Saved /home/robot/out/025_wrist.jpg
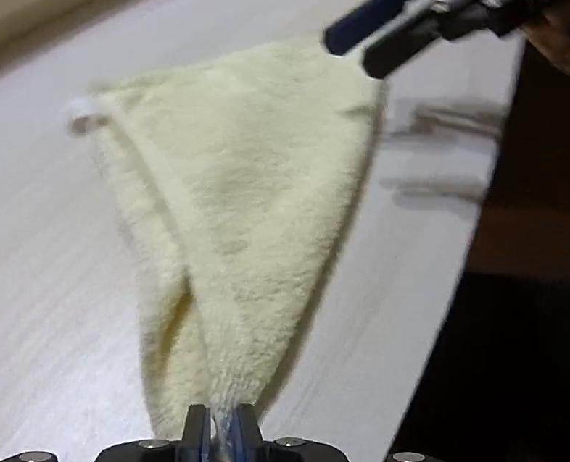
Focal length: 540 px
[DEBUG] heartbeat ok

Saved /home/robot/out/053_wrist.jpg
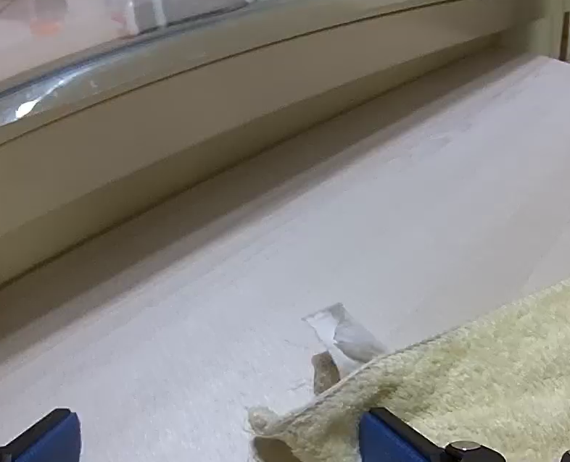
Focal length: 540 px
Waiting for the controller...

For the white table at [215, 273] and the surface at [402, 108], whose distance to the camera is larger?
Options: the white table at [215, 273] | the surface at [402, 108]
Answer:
the surface at [402, 108]
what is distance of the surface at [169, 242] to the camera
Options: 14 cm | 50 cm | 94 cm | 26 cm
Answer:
26 cm
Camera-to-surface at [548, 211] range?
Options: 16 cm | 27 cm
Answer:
27 cm
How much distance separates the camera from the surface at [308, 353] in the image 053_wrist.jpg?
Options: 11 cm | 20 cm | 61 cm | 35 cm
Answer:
20 cm
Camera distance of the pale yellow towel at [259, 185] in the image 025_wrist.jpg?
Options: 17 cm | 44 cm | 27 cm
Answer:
27 cm
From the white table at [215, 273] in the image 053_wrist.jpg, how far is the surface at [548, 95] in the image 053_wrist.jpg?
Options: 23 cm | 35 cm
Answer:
35 cm
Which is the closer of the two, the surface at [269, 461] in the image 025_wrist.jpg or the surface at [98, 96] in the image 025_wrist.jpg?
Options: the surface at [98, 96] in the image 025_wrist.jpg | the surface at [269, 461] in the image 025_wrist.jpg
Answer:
the surface at [269, 461] in the image 025_wrist.jpg
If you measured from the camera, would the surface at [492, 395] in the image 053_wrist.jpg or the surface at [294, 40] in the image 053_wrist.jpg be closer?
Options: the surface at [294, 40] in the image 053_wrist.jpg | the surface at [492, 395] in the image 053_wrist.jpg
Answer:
the surface at [492, 395] in the image 053_wrist.jpg
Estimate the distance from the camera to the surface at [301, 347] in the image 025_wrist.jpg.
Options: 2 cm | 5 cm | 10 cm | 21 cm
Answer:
21 cm
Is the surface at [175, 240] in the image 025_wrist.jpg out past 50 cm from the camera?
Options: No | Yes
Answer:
No
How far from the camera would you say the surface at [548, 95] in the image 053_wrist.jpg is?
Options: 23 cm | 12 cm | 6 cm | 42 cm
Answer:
42 cm
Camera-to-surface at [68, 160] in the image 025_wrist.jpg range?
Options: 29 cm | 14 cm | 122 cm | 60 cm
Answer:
29 cm
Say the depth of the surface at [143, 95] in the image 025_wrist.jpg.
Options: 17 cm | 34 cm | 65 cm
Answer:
34 cm
